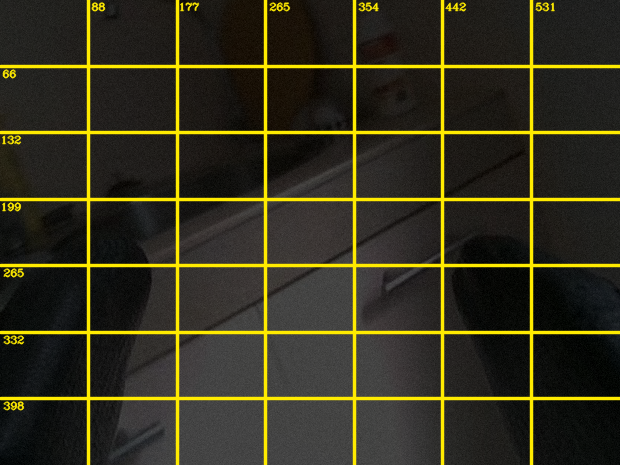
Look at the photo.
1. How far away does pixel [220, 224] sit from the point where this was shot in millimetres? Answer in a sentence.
The photo places pixel [220, 224] at a depth of 520 mm.
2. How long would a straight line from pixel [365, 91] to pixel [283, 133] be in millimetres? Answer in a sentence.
Measured in 3D, the distance from pixel [365, 91] to pixel [283, 133] is 174 mm.
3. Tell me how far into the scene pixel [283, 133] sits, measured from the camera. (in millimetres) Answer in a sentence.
The camera is separated from pixel [283, 133] by 1001 mm.
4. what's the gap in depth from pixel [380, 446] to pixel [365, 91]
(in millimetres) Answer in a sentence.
Compared with pixel [380, 446], pixel [365, 91] is farther from the lens by 254 mm.
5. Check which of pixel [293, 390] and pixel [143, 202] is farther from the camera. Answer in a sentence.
When pixel [293, 390] and pixel [143, 202] are compared by camera distance, the farther is pixel [143, 202].
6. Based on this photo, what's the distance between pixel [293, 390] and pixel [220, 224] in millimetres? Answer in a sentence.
A straight line from pixel [293, 390] to pixel [220, 224] would be 177 mm long.
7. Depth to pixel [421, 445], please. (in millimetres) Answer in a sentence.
The distance from the camera to pixel [421, 445] is 667 mm.
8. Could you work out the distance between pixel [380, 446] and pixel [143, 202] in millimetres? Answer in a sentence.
As the crow flies, pixel [380, 446] to pixel [143, 202] is 495 mm.
